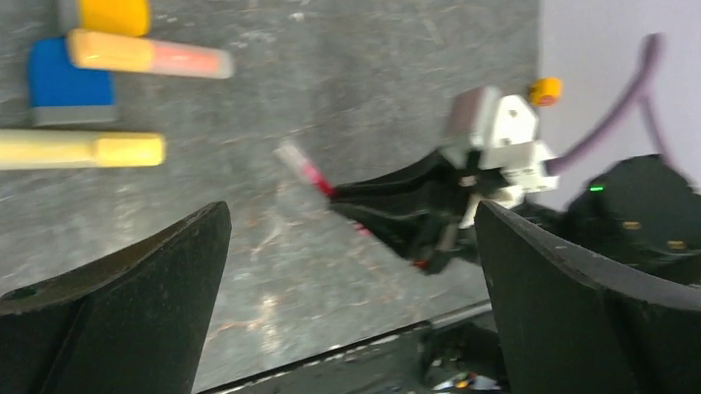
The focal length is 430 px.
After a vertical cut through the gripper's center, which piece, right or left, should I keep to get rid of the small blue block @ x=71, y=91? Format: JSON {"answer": "right"}
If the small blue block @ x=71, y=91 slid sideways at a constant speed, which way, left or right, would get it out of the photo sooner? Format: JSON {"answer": "left"}
